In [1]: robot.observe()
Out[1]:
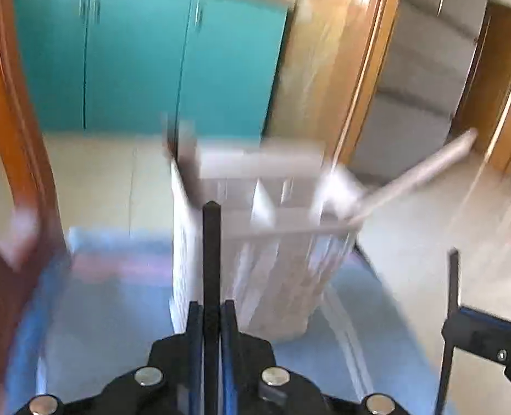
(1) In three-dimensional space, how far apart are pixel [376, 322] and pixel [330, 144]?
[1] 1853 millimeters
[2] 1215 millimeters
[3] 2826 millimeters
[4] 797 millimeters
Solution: 4
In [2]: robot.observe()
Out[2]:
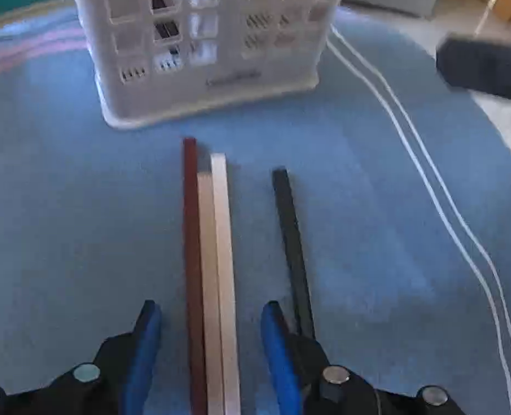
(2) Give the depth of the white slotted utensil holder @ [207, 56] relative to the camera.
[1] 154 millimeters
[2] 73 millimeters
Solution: 1
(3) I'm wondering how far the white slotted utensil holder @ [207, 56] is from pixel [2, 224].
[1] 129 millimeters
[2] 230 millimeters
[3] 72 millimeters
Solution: 1
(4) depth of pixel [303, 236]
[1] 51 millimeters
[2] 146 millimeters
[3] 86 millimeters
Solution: 2
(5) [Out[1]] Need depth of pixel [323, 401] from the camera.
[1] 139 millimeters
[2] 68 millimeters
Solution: 2
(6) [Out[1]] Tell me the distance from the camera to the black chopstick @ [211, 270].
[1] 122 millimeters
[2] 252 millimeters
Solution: 1
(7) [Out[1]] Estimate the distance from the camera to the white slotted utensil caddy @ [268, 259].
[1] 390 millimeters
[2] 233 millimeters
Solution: 2
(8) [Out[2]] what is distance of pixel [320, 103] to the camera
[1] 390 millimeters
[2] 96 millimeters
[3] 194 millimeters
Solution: 3
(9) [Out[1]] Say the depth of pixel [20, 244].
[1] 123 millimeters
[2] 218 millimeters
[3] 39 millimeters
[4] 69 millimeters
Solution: 2
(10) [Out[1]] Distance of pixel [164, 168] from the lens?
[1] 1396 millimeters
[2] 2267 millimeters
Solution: 1
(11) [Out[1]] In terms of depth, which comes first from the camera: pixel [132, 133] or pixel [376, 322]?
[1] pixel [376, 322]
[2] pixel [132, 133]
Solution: 1
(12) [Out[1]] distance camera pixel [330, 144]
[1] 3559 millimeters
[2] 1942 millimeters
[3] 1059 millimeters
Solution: 3
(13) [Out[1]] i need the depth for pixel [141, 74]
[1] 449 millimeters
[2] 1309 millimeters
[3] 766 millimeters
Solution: 2
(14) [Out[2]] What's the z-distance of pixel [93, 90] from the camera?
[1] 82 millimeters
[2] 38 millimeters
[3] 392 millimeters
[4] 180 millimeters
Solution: 4
